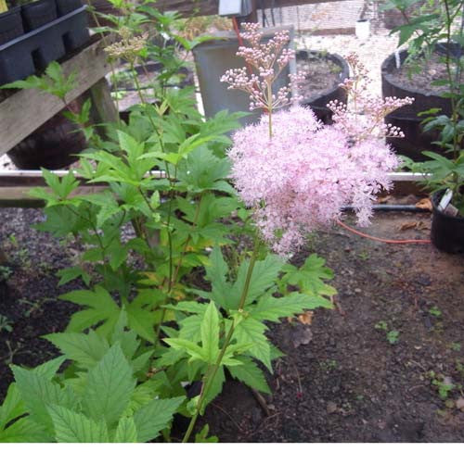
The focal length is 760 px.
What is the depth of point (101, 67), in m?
1.840
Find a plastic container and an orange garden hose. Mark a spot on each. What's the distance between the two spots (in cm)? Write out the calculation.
Plastic container: pixel (411, 112), depth ≈ 210.4 cm
Orange garden hose: pixel (381, 240), depth ≈ 184.4 cm
Offset in the image plane ≈ 37.5 cm
Depth offset = 210.4 - 184.4 = 26.0 cm
Distance = √(offset in the image plane² + depth offset²) = √(37.5² + 26.0²) = 45.6 cm
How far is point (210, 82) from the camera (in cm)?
204.0
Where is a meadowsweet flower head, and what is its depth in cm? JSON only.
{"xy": [304, 175], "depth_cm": 99.0}
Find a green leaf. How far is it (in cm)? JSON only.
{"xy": [109, 386], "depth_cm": 99.0}
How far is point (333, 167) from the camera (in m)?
1.000
